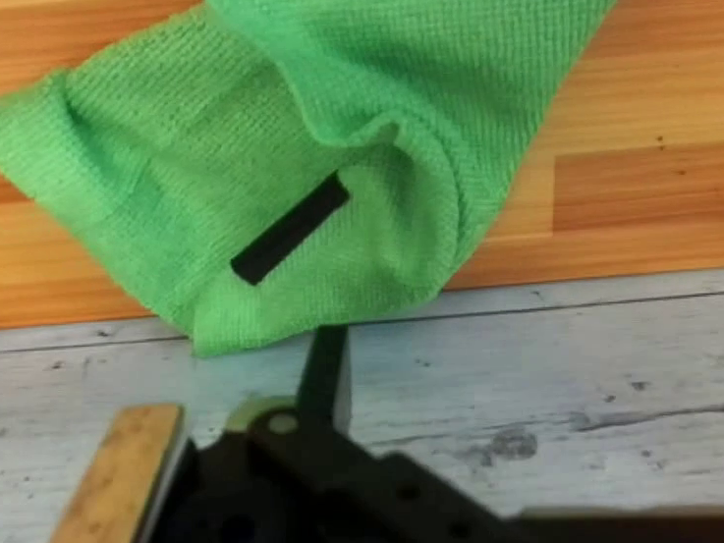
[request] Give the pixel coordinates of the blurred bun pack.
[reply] no blurred bun pack visible
[request] Find the black strip. Give the pixel, then the depth in millimeters.
[reply] [289, 227], 227 mm
